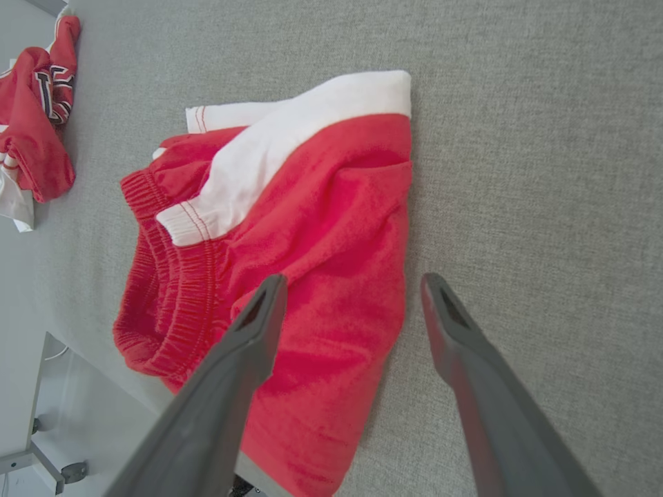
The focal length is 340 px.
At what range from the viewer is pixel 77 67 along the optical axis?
36.3 cm

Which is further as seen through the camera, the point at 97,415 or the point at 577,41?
the point at 97,415

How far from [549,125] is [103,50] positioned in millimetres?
393

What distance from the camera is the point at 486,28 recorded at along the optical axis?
138 millimetres

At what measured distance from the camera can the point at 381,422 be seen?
15.7 centimetres

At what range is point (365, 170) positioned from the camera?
0.432ft

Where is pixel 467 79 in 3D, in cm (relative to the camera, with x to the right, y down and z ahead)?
(5.9, -7.3, 14.0)

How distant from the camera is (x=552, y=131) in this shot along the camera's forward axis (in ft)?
0.398

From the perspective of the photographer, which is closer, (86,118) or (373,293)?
(373,293)

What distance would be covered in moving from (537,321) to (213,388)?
11.4cm

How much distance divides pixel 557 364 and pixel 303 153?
0.128 meters

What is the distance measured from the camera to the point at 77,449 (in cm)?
91.6

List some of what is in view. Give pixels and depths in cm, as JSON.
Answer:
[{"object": "shirt", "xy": [20, 137], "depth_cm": 29.8}, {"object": "garment", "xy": [311, 235], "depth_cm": 14.5}]

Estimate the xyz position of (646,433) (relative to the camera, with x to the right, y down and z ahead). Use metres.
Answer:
(0.109, 0.065, 0.103)

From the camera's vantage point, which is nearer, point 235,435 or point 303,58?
point 235,435

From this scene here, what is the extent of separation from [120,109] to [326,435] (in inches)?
11.81

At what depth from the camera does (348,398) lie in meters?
0.137

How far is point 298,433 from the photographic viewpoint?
138 mm
